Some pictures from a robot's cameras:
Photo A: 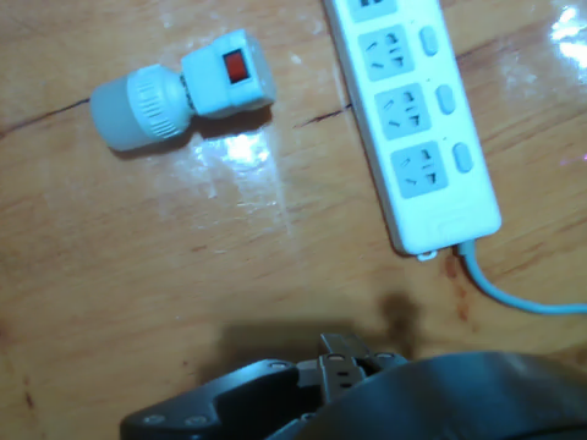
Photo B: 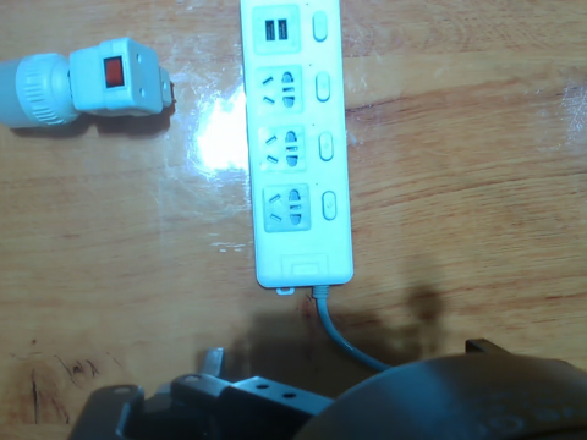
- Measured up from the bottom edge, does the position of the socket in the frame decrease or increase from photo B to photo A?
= increase
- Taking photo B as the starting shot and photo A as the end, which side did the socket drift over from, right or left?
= left
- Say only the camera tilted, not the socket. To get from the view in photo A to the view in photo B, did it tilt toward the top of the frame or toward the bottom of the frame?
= toward the top of the frame
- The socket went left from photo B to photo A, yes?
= no
